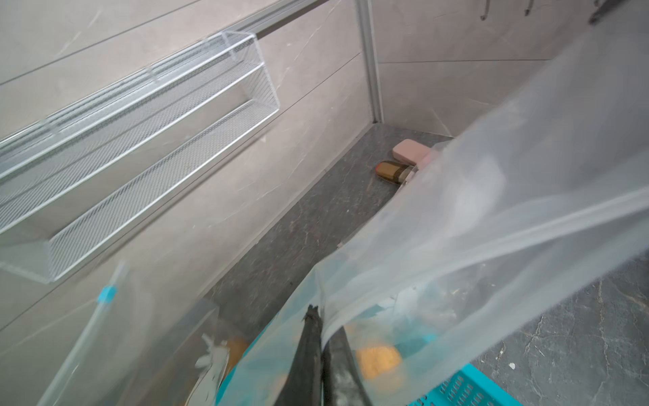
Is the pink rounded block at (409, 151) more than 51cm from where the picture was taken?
yes
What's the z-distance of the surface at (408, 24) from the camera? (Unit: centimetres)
63.4cm
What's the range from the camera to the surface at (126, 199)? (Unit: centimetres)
39.1cm
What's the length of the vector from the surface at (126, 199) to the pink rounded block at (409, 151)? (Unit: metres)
0.663m
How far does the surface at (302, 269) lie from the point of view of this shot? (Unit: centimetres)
53.9cm
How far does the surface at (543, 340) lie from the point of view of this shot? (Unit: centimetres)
34.1cm
